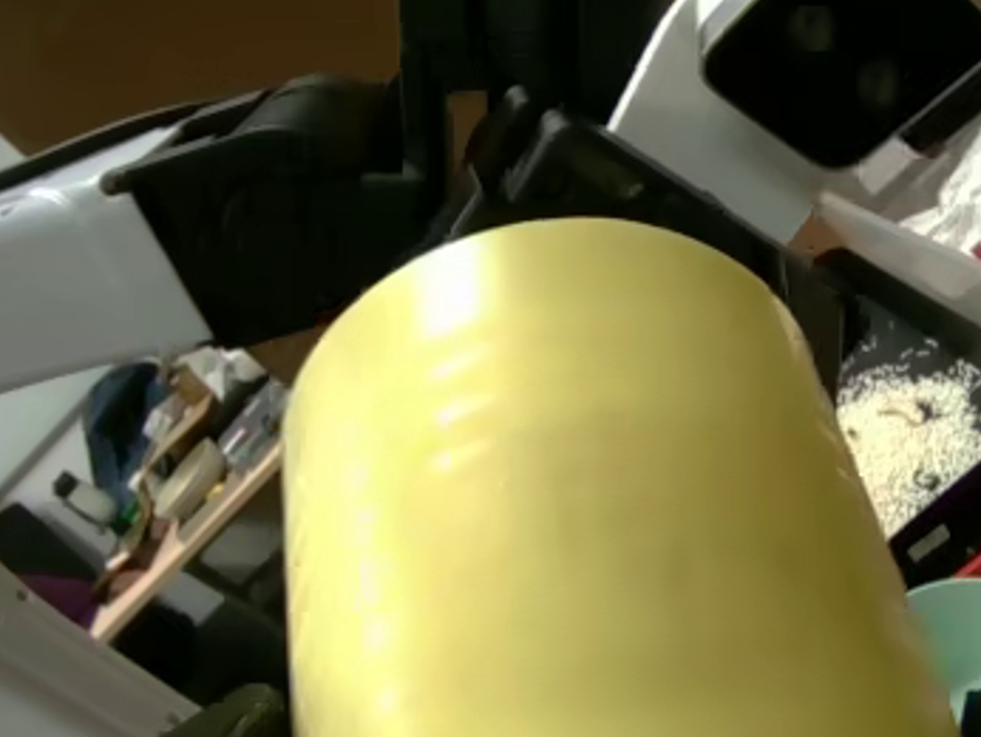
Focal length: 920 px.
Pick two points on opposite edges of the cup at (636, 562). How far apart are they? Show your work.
Physical span ≈ 6.2 cm
Edges: (287, 562), (891, 562)
Span in pixels = 891 - 287 = 604 px
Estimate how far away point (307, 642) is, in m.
0.088
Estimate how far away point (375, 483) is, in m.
0.089
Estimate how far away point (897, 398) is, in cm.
56.0
